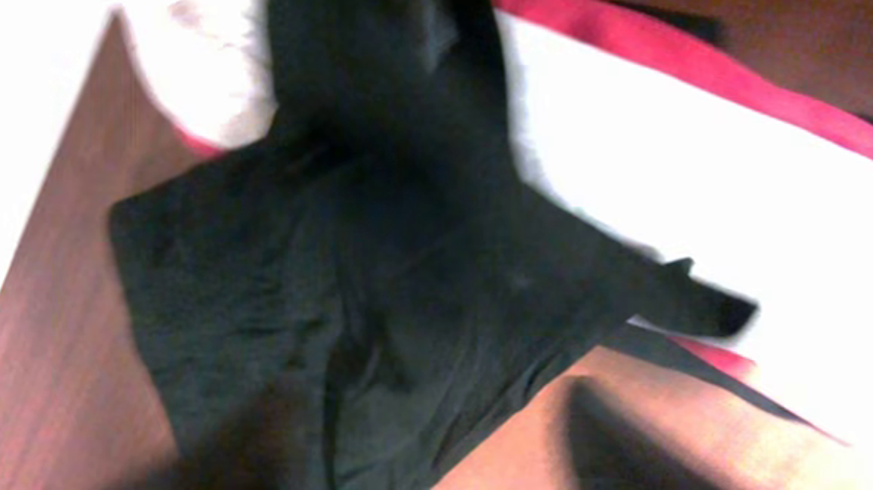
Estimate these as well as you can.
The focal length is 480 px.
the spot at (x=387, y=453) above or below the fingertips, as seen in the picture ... below
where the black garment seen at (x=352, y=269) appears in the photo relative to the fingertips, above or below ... above
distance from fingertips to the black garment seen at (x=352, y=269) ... 29.8 centimeters
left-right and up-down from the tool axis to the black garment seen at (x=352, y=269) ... left by 6.1 centimeters; down by 12.4 centimeters
